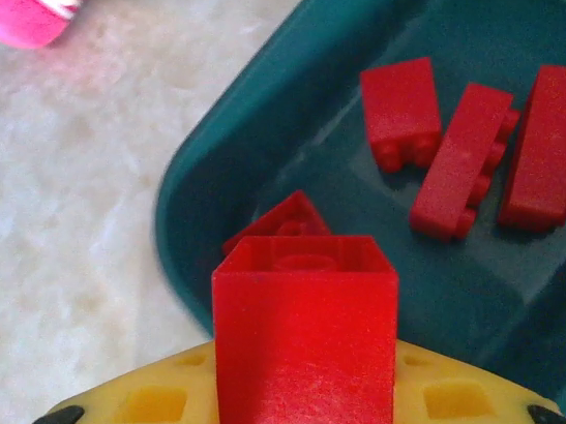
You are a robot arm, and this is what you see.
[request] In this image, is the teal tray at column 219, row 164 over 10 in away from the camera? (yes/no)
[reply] No.
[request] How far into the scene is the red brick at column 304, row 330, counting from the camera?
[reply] 2.4 in.
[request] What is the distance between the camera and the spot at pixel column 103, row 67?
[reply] 12.2 in.
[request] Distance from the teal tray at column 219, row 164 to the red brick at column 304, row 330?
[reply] 5.6 in.
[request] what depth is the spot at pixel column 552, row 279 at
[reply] 6.6 in.
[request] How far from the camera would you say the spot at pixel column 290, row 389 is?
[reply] 2.5 in.
